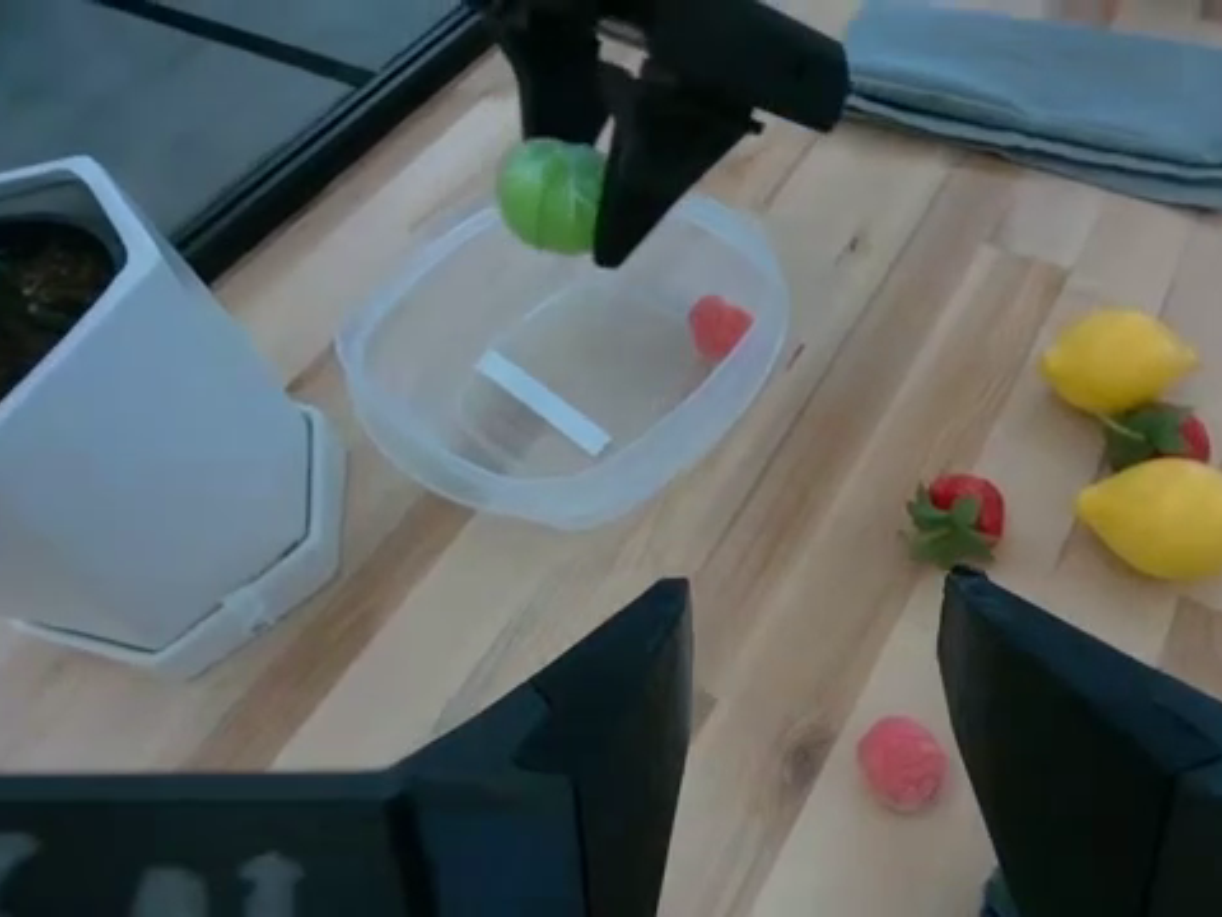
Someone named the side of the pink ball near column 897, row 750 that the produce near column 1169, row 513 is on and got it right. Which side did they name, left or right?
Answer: right
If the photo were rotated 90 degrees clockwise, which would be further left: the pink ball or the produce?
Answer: the pink ball
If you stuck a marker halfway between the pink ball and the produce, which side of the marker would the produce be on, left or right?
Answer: right
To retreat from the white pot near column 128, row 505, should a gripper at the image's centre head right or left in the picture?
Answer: right
